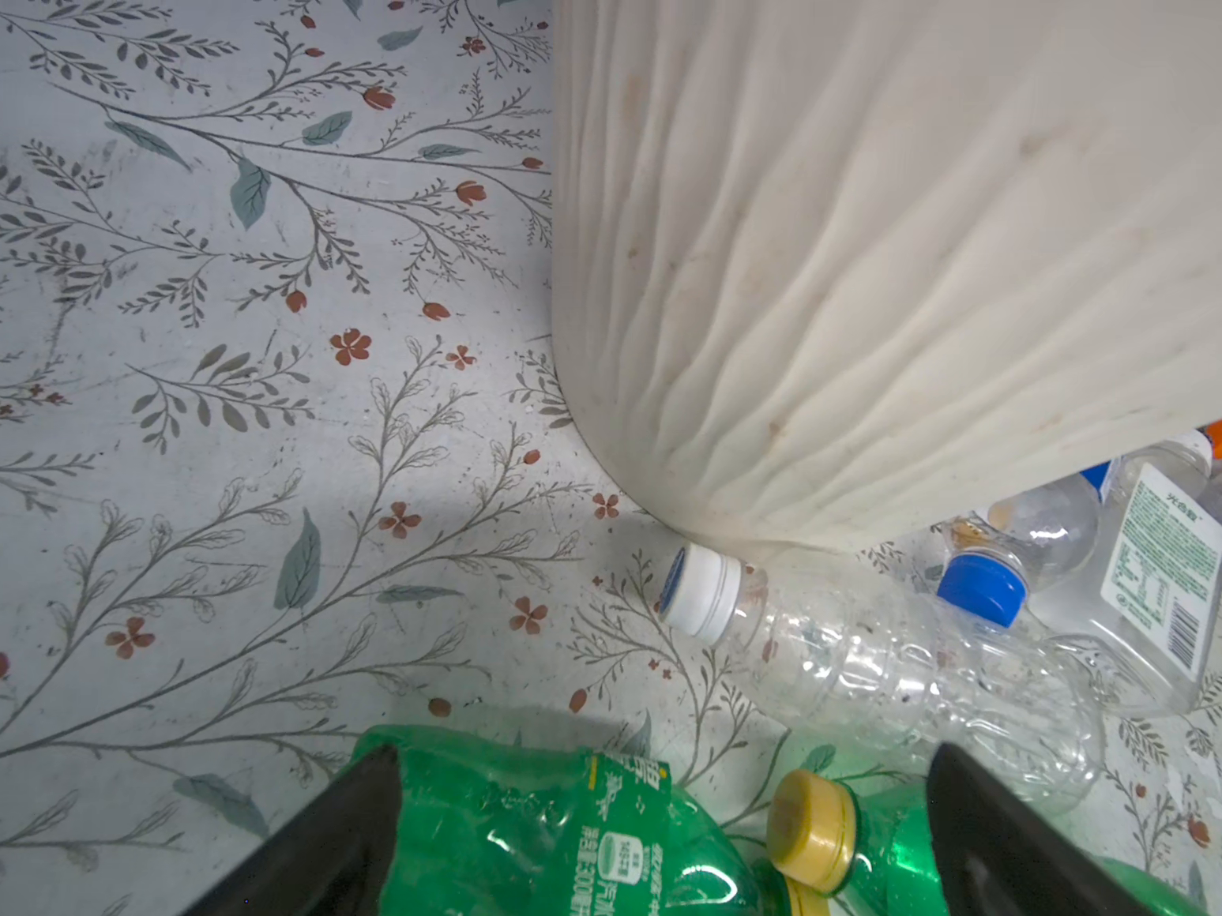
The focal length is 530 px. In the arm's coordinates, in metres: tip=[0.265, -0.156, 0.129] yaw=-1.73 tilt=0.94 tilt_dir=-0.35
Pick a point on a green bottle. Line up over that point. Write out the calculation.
Green bottle: pixel (852, 846)
Spot straight below the gripper: (588, 768)
Offset right in the image ≈ 0.084 m
Offset up in the image ≈ -0.022 m
Image right, in the arm's axes = (cos(yaw), sin(yaw)) = (cos(-1.73), sin(-1.73)) = (-0.159, -0.987)
Image up, in the arm's axes = (-sin(yaw), cos(yaw)) = (0.987, -0.159)
Move = offset right × image right + offset up × image up = 0.084 × (-0.159, -0.987) + (-0.022) × (0.987, -0.159) = (-0.035, -0.079) m
Goal = tip + move = (0.265, -0.156) + (-0.035, -0.079) = (0.230, -0.235) m
Distance to move = √((-0.035)² + (-0.079)²) = 0.086 m
Lined up to begin with (within 0.02 m)? 0.086 ≥ 0.02, so no
